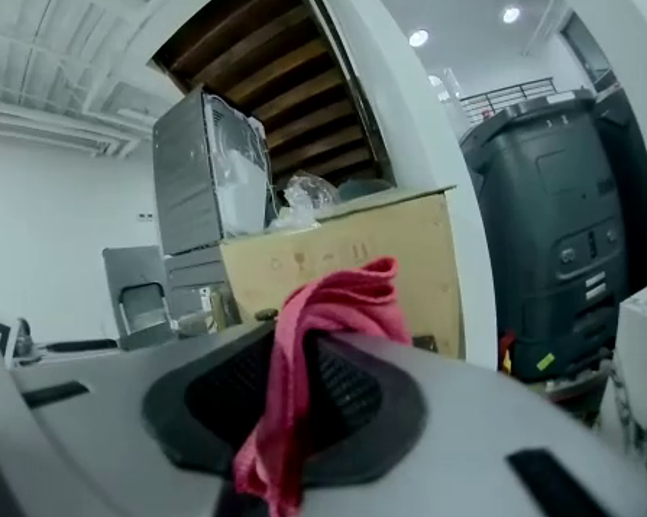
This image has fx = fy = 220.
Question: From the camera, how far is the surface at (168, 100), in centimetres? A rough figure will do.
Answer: 136 centimetres

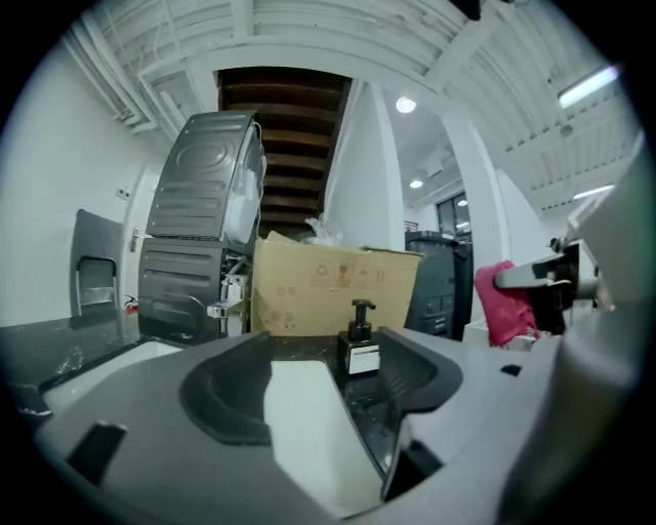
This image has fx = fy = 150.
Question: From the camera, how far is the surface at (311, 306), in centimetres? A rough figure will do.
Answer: 42 centimetres

